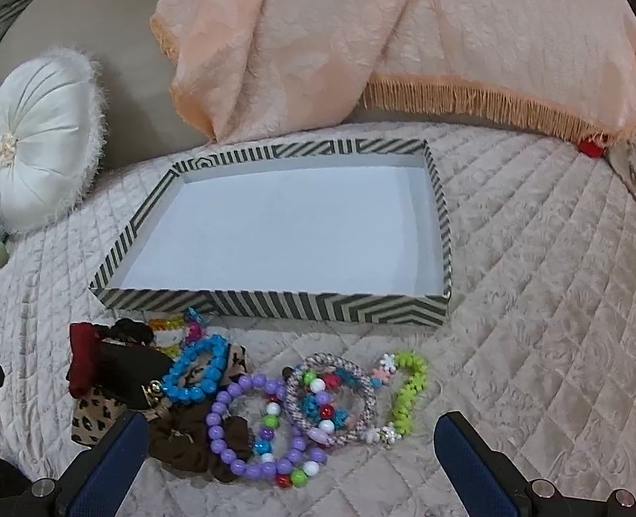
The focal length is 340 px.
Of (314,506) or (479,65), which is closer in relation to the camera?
(314,506)

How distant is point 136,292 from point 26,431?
19.8 cm

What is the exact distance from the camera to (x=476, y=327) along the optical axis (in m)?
0.23

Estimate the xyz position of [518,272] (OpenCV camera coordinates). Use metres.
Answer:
(0.175, 0.005, 0.262)

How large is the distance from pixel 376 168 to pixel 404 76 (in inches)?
6.32

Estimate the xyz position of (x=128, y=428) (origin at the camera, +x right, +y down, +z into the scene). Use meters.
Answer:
(-0.057, 0.050, 0.082)

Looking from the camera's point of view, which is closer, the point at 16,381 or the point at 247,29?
the point at 16,381

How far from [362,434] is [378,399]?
0.097 feet

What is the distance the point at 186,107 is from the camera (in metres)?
0.49

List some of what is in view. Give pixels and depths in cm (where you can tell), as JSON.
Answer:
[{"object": "shallow striped box", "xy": [260, 306], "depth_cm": 25.3}, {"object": "purple bead bracelet", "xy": [225, 453]}, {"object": "round white cushion", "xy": [36, 145], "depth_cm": 43.5}, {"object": "peach fringed throw", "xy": [338, 29], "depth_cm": 39.7}, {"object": "blue bead bracelet", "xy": [194, 376]}, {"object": "lime green bracelet", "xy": [407, 387]}]

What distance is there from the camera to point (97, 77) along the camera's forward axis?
473mm

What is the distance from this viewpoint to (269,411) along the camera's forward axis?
0.20 m

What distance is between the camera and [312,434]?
178 millimetres

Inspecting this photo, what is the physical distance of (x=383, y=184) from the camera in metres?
0.37

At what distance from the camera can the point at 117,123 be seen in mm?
570

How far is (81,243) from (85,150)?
0.18 m

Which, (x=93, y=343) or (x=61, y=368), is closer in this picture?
(x=93, y=343)

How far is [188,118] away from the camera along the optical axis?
0.50 m
